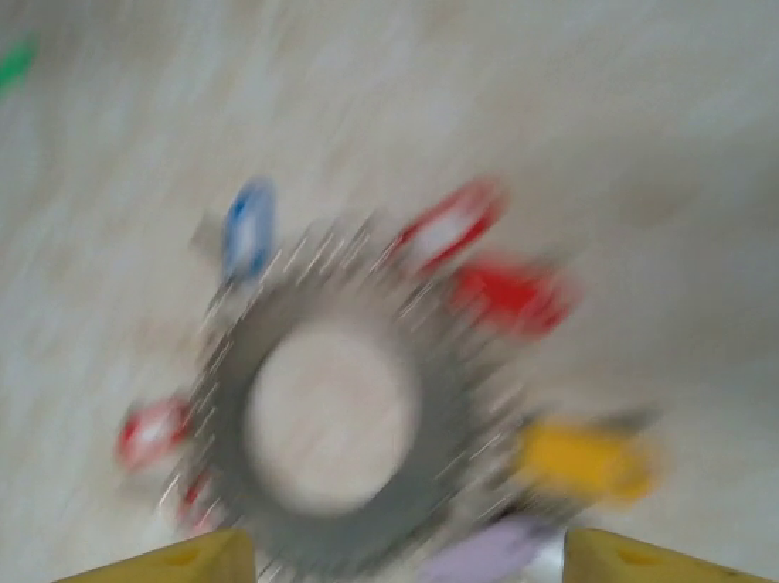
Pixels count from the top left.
In a y-up frame laid over the photo, is the y component of the offset vector from the purple tag at x=507, y=545 toward the red tag at x=520, y=297 negative or positive? Positive
With pixel rows counted downward from the top edge, which has the larger row number, the red tag at x=520, y=297 or the purple tag at x=507, y=545? The purple tag
